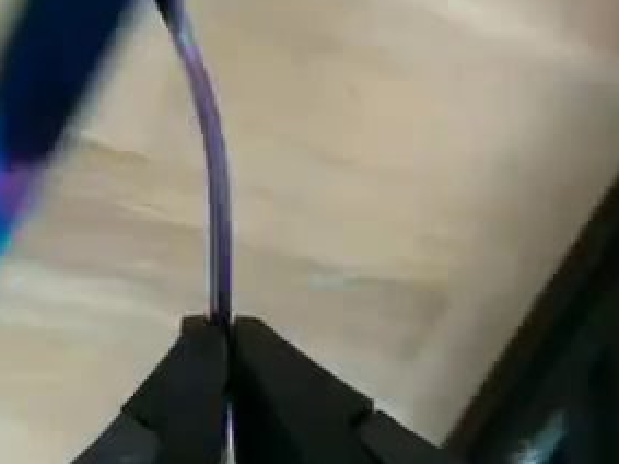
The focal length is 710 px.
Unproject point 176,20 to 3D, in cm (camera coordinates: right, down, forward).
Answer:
(-2.4, -3.8, 12.5)

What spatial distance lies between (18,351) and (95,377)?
0.019 m

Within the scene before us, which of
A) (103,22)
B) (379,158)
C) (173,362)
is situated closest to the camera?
(173,362)

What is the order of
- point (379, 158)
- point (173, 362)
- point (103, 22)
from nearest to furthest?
point (173, 362), point (103, 22), point (379, 158)

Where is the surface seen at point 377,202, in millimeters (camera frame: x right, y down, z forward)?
(13, -6, 157)

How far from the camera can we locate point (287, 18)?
132mm

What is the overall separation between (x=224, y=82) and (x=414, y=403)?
9.9cm

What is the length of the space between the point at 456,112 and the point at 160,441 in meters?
0.106

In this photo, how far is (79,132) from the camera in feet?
0.424

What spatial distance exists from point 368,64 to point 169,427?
0.303ft

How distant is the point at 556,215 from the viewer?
173mm

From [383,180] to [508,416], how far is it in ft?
0.234

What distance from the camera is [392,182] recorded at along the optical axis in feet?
0.510

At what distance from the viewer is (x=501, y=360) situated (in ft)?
0.619

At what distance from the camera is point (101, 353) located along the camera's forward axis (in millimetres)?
154

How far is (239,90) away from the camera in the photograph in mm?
135

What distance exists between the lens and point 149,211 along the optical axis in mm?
141

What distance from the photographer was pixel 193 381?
8.0 centimetres

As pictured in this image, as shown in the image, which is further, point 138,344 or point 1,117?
point 138,344

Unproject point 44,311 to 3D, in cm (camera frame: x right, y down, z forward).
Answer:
(-5.7, 1.7, 14.5)

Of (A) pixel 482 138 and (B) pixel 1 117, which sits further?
(A) pixel 482 138

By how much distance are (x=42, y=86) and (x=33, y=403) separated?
2.96 inches

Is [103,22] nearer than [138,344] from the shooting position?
Yes
